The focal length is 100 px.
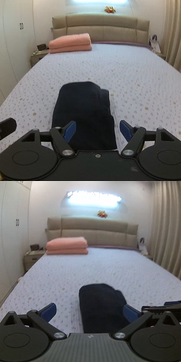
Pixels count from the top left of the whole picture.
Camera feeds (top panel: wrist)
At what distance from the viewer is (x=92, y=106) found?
15.53 inches

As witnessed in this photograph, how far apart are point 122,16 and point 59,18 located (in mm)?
1139

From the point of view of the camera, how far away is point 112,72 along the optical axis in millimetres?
794

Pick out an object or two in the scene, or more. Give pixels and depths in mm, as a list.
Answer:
- bed cover [139, 83]: 674 mm

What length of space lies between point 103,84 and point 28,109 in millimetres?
481

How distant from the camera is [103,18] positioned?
59.83 inches

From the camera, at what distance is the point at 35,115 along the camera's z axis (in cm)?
46.7

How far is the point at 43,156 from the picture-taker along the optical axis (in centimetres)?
4.7

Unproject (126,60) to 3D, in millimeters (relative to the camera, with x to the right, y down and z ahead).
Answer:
(382, -331, 1035)

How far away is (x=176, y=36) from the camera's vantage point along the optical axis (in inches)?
46.88

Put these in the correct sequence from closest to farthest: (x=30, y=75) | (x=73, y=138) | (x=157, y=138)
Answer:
(x=157, y=138) → (x=73, y=138) → (x=30, y=75)

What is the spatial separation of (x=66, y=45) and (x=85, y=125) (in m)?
1.22

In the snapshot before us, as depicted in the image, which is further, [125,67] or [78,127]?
[125,67]

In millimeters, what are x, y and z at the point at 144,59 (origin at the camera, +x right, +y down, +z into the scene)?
(657, -392, 1100)

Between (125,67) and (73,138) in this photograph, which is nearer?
(73,138)

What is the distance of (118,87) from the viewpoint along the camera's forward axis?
636 millimetres

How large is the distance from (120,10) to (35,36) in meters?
1.82

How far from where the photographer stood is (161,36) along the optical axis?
68.03 inches
